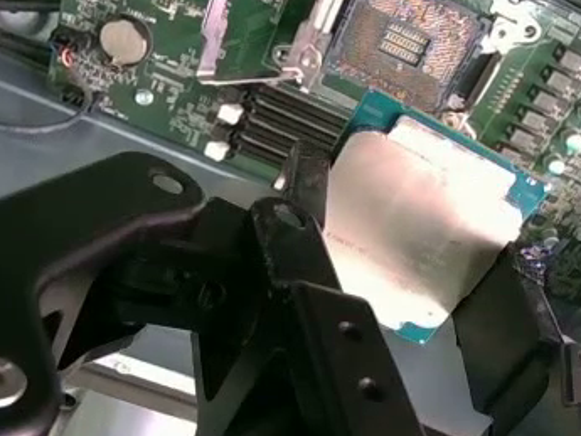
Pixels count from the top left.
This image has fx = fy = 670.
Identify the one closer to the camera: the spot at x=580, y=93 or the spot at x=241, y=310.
the spot at x=241, y=310
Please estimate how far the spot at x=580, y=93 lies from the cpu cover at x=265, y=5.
14.7 cm
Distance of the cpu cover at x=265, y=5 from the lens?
29.7 cm
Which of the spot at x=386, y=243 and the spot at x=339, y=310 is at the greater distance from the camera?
the spot at x=386, y=243
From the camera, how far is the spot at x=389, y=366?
8.2 cm
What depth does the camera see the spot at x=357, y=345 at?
8.4 cm
